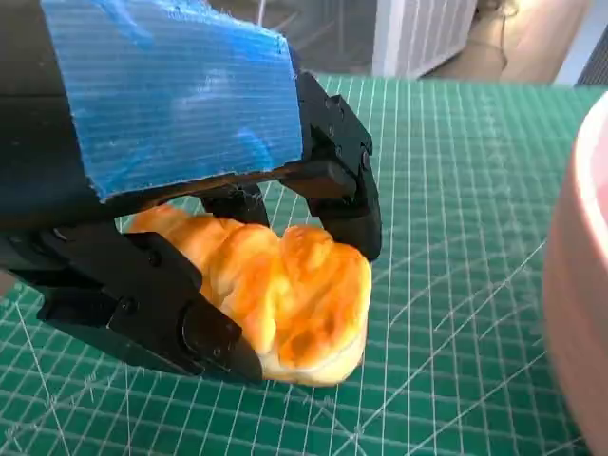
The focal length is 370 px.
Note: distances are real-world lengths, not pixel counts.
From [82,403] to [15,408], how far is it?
2.7 centimetres

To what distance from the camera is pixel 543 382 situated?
0.15 m

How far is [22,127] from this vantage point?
1.90 inches

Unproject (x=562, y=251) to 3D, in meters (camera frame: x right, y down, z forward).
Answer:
(0.071, 0.006, 0.101)

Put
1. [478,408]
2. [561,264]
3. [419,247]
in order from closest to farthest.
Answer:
[561,264] → [478,408] → [419,247]

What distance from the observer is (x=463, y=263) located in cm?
18.6

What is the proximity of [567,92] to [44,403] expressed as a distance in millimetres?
379

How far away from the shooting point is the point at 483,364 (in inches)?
6.03

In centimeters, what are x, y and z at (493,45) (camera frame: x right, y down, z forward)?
(83.9, -81.6, 162.4)

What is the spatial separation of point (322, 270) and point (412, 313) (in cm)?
6.2

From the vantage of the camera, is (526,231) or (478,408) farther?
(526,231)

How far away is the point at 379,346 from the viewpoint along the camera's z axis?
0.529ft

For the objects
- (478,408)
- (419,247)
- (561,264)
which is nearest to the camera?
(561,264)

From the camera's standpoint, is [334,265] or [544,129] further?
[544,129]

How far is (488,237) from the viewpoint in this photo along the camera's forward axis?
7.71 inches

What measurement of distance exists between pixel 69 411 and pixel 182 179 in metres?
0.14

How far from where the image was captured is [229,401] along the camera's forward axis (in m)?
0.15

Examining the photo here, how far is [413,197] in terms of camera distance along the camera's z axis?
0.22 m

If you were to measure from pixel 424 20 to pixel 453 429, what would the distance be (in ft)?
4.92

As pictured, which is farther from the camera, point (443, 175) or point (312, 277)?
point (443, 175)

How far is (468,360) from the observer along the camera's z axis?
15.5cm

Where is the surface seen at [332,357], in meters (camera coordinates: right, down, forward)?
(0.010, 0.041, 0.121)

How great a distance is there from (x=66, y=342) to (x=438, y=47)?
5.432ft
